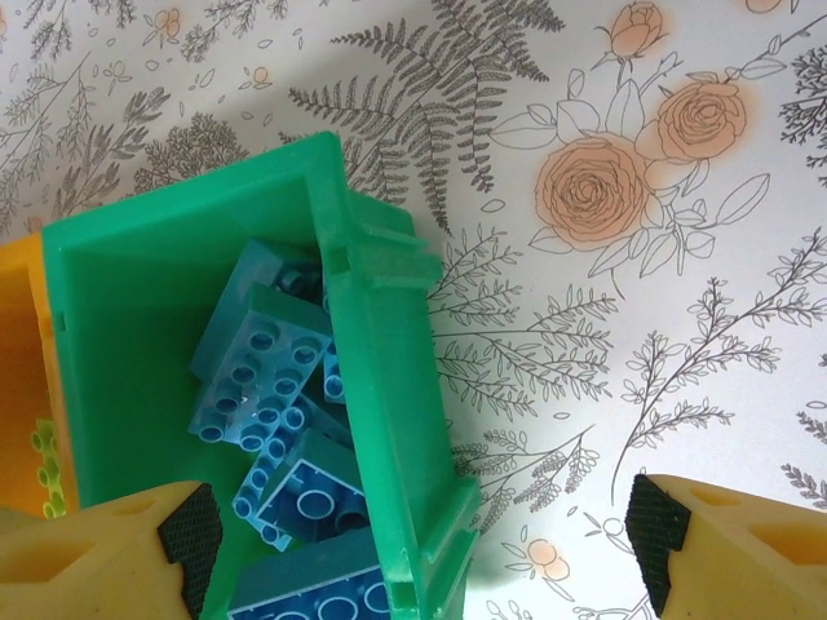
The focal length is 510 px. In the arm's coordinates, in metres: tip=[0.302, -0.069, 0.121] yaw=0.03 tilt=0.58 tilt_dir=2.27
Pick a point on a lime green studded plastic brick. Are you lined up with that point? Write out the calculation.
Lime green studded plastic brick: pixel (44, 442)
Where the gripper would land: (526, 401)
Gap right in the image: about -0.201 m
Gap up in the image: about -0.020 m
Image right, in the arm's axes = (cos(yaw), sin(yaw)) = (cos(0.03), sin(0.03)) = (1.000, 0.030)
Image up, in the arm's axes = (-sin(yaw), cos(yaw)) = (-0.030, 1.000)
Move = gap right * image right + gap up * image up = -0.201 * (1.000, 0.030) + (-0.020) * (-0.030, 1.000) = (-0.200, -0.026) m
New position = tip + move = (0.302, -0.069) + (-0.200, -0.026) = (0.102, -0.095) m
Length of the move = sqrt((-0.200)^2 + (-0.026)^2) = 0.202 m
Lined up (within 0.02 m)? 0.202 >= 0.02, so no
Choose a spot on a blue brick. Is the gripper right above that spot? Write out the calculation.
Blue brick: pixel (328, 580)
Where the gripper would land: (526, 401)
Gap right in the image: about -0.051 m
Gap up in the image: about -0.048 m
Image right, in the arm's axes = (cos(yaw), sin(yaw)) = (cos(0.03), sin(0.03)) = (1.000, 0.030)
Image up, in the arm's axes = (-sin(yaw), cos(yaw)) = (-0.030, 1.000)
Move = gap right * image right + gap up * image up = -0.051 * (1.000, 0.030) + (-0.048) * (-0.030, 1.000) = (-0.050, -0.050) m
New position = tip + move = (0.302, -0.069) + (-0.050, -0.050) = (0.252, -0.119) m
Length of the move = sqrt((-0.050)^2 + (-0.050)^2) = 0.071 m
Lined up (within 0.02 m)? 0.071 >= 0.02, so no
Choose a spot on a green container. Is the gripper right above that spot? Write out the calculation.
Green container: pixel (138, 268)
Where the gripper would land: (526, 401)
Gap right in the image: about -0.136 m
Gap up in the image: about 0.054 m
Image right, in the arm's axes = (cos(yaw), sin(yaw)) = (cos(0.03), sin(0.03)) = (1.000, 0.030)
Image up, in the arm's axes = (-sin(yaw), cos(yaw)) = (-0.030, 1.000)
Move = gap right * image right + gap up * image up = -0.136 * (1.000, 0.030) + 0.054 * (-0.030, 1.000) = (-0.138, 0.050) m
New position = tip + move = (0.302, -0.069) + (-0.138, 0.050) = (0.164, -0.019) m
Length of the move = sqrt((-0.138)^2 + 0.050^2) = 0.147 m
Lined up (within 0.02 m)? 0.147 >= 0.02, so no
